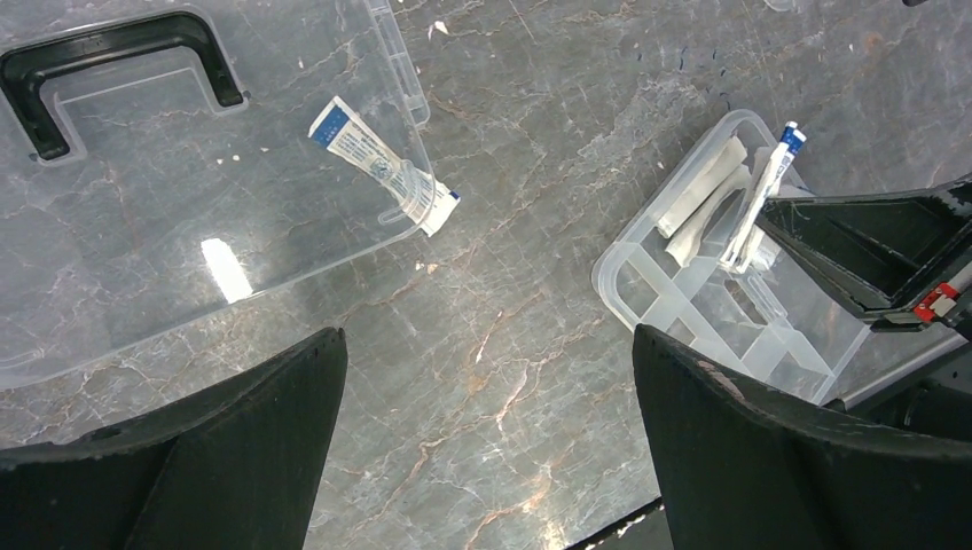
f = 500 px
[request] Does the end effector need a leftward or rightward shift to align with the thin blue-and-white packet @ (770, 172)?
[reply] Right.
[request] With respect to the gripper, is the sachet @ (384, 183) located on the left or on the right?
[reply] Left.
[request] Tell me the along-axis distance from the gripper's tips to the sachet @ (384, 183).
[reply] 4.8 inches.
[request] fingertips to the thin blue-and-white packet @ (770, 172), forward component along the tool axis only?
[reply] 5.5 inches.
